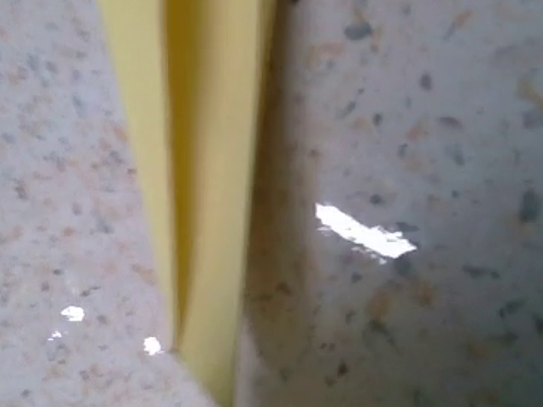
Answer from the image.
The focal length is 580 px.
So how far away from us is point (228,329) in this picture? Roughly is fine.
3 inches
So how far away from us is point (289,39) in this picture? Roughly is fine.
3 inches
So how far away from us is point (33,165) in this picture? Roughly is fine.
5 inches
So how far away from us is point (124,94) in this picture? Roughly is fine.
4 inches
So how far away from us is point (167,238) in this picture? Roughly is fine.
4 inches
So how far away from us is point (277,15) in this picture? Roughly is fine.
3 inches
